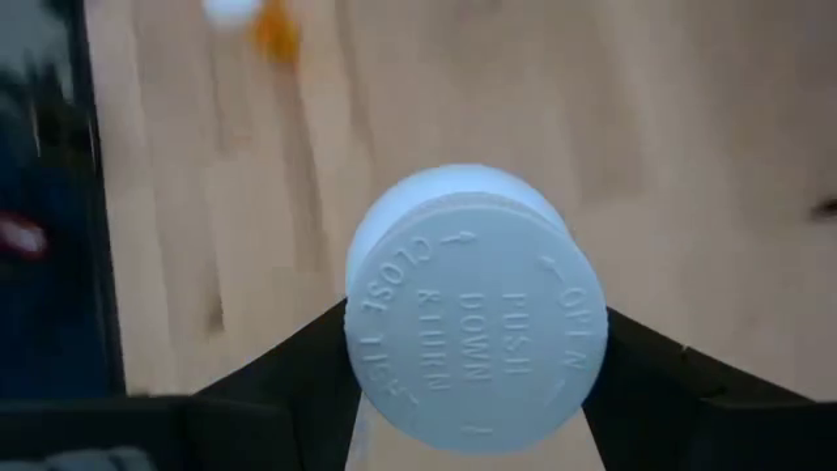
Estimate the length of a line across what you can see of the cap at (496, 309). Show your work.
Actual size ~ 5.0 cm
Endpoints: (345, 309), (606, 309)
Apparent size = 606 - 345 = 261 px
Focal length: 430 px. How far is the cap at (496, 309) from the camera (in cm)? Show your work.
Depth = focal length * actual size / apparent size = 430 * 5.0 / 261 = 8.2 cm
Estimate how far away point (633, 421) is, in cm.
7.3
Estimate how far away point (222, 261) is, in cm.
33.8
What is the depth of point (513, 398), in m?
0.09
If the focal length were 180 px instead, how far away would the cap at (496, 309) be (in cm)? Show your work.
Depth = focal length * actual size / apparent size = 180 * 5.0 / 261 = 3.4 cm
